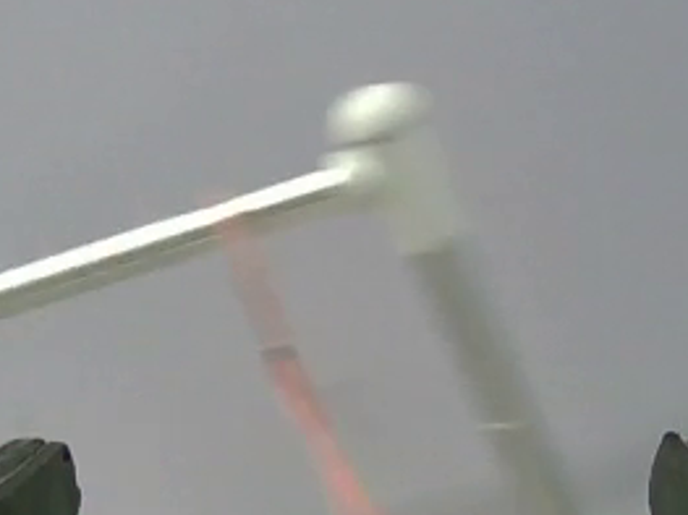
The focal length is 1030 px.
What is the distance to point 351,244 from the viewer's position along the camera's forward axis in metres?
0.619

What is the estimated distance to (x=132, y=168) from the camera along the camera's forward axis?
0.619m

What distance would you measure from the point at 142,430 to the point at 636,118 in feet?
1.264

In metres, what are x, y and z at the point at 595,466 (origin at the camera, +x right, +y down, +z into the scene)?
(0.165, 0.138, 0.667)

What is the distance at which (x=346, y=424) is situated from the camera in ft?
2.234

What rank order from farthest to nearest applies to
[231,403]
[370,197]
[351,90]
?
1. [231,403]
2. [351,90]
3. [370,197]

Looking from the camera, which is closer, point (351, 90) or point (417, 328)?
point (351, 90)

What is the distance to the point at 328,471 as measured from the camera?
698mm

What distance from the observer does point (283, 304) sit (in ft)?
2.110

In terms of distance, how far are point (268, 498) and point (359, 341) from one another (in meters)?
0.150

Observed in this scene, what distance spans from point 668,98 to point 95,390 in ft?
1.351

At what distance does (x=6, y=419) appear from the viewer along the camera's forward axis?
0.723m

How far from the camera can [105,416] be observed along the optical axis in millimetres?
709

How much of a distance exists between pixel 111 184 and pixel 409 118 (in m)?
0.276

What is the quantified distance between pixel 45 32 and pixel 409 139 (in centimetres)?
28.2

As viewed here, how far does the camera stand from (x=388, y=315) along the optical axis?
638 mm

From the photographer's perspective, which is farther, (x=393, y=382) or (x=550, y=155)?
(x=393, y=382)

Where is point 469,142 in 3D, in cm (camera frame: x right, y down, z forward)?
(7.0, -6.4, 58.0)

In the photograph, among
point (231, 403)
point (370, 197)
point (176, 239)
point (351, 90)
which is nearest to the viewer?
point (370, 197)

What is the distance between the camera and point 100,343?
682 mm

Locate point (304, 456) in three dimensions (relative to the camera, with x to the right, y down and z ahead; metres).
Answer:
(-0.026, 0.136, 0.699)

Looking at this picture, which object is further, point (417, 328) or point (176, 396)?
point (176, 396)

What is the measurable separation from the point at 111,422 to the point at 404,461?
8.03 inches
